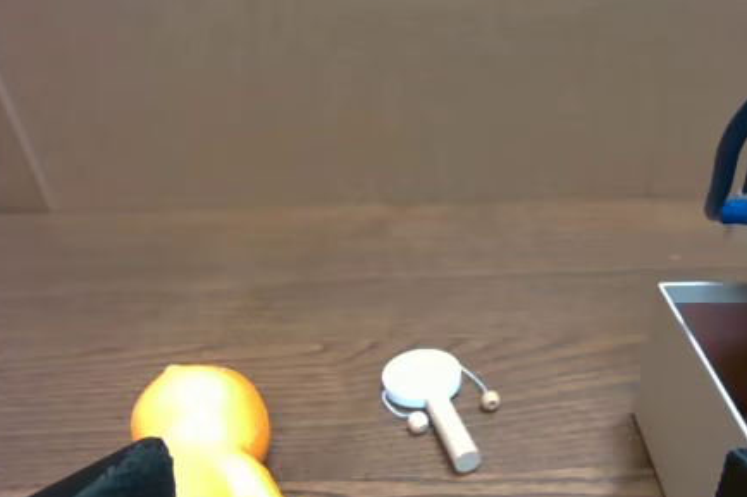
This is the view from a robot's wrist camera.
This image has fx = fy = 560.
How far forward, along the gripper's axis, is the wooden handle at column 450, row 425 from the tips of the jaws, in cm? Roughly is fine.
17 centimetres.

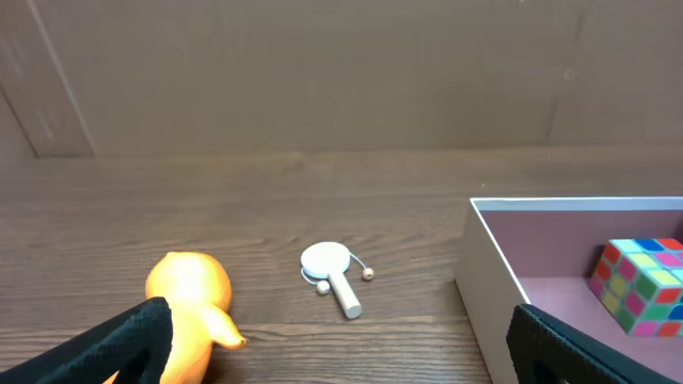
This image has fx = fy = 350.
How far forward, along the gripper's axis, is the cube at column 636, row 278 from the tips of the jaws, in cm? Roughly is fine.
14 centimetres.

